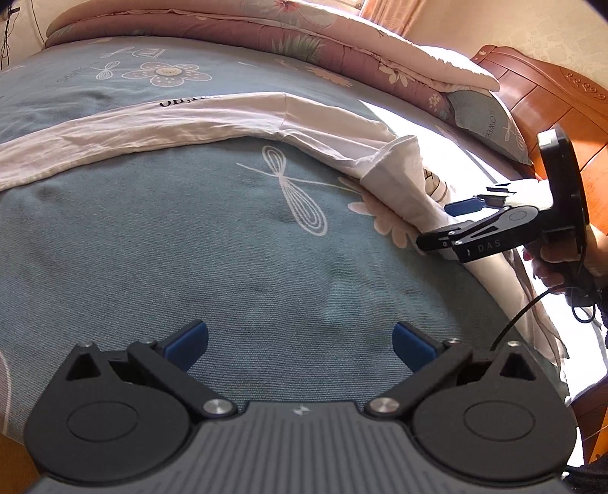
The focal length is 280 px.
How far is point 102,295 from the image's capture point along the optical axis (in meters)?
0.144

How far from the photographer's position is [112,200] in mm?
189

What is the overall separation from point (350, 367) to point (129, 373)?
13.4 cm

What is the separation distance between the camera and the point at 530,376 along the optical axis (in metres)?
0.062

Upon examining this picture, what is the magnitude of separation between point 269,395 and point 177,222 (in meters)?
0.139

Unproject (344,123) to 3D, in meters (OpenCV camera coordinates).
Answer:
(0.065, -0.211, 0.404)

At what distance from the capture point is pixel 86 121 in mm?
236

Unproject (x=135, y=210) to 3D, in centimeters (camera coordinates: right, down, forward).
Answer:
(-13.0, -3.7, 19.1)

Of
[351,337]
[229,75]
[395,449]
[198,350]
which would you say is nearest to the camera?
[395,449]

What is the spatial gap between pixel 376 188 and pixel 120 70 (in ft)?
1.755

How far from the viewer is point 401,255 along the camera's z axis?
0.263 m

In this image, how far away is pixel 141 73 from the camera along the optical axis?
1.246ft

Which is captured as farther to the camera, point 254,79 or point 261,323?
point 254,79

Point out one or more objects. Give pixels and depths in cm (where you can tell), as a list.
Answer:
- headboard [551, 99]
- quilt [304, 46]: 72.0 cm
- blue bedspread [190, 247]: 19.0 cm

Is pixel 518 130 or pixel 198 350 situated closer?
pixel 198 350

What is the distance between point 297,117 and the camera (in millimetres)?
378

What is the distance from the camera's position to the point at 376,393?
0.165 m

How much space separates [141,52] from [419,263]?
2.472 ft
